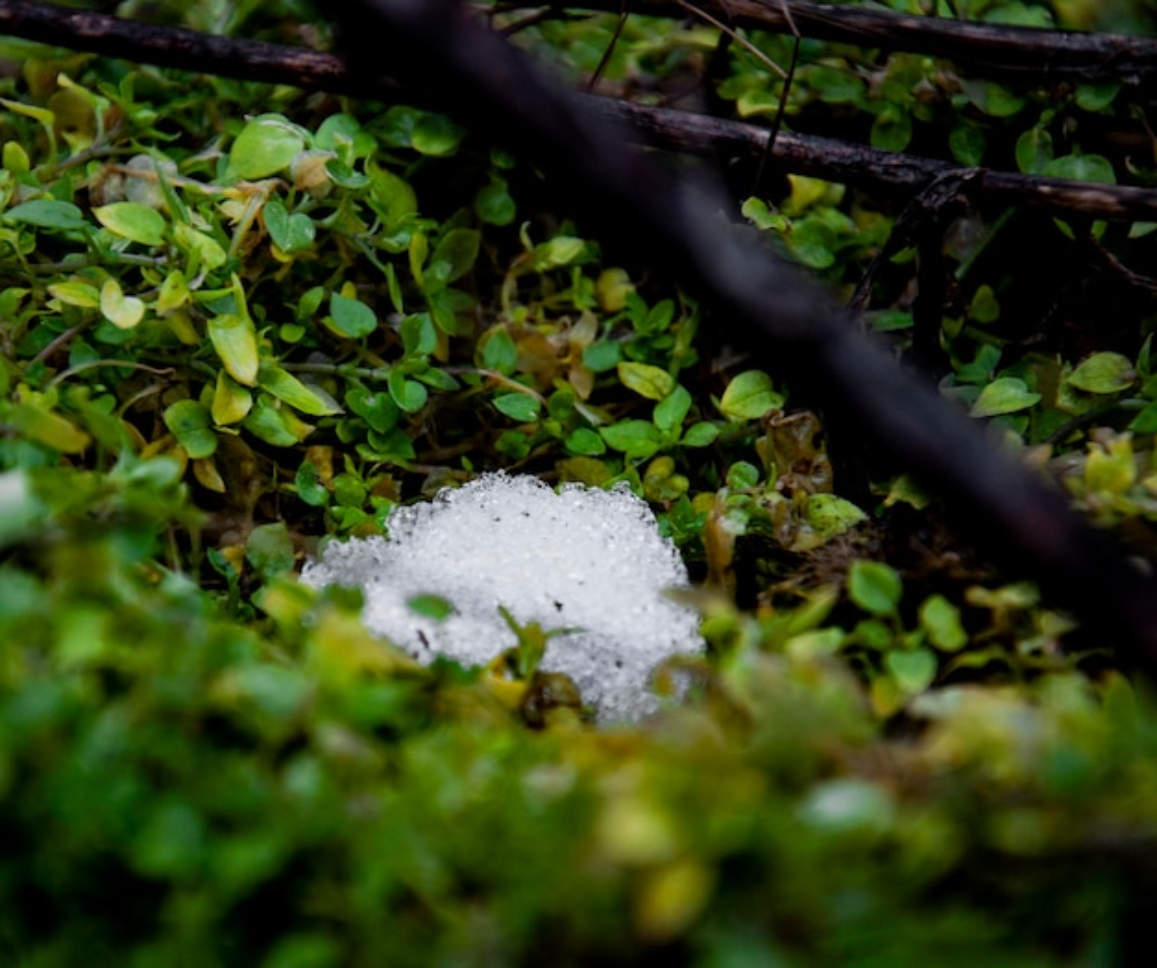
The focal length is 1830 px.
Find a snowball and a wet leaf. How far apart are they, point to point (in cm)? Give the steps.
Snowball: at (531, 580), depth ≈ 26.9 cm
Wet leaf: at (263, 148), depth ≈ 29.6 cm
Gap in the image plane ≈ 8.2 cm
Depth gap = 29.6 - 26.9 = 2.7 cm
Distance = sqrt(gap in the image plane^2 + depth gap^2) = sqrt(8.2^2 + 2.7^2) = 8.6 cm
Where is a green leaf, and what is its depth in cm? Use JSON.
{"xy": [292, 390], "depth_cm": 28.7}
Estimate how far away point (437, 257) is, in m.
0.32
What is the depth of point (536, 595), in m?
0.27
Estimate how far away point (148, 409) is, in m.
0.29
